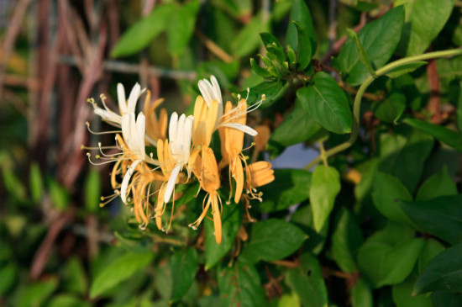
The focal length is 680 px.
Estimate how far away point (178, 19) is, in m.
0.343
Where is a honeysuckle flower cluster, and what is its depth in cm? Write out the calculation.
Position in the image: (179, 155)
Endpoints: (83, 146), (270, 163)
Size in pixels = sqrt((270 - 83)^2 + (163 - 146)^2) = 188 px
Actual size: about 6.4 cm
Distance = focal length * actual size / size in pixels = 680 * 6.4 / 188 = 23.1 cm
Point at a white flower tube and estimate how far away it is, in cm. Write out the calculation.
Position in the image: (178, 148)
Endpoints: (167, 202), (183, 114)
Size in pixels = sqrt((183 - 167)^2 + (202 - 114)^2) = 89 px
Actual size: about 2.9 cm
Distance = focal length * actual size / size in pixels = 680 * 2.9 / 89 = 22.2 cm
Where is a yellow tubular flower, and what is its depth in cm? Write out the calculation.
Position in the image: (233, 145)
Endpoints: (228, 101), (234, 202)
Size in pixels = sqrt((234 - 228)^2 + (202 - 101)^2) = 101 px
Actual size: about 3.5 cm
Distance = focal length * actual size / size in pixels = 680 * 3.5 / 101 = 23.6 cm
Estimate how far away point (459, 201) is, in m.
0.236
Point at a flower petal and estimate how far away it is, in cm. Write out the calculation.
Position in the image: (128, 180)
Endpoints: (122, 200), (136, 160)
Size in pixels = sqrt((136 - 122)^2 + (200 - 160)^2) = 42 px
Actual size: about 1.4 cm
Distance = focal length * actual size / size in pixels = 680 * 1.4 / 42 = 22.7 cm
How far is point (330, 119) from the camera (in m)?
0.230
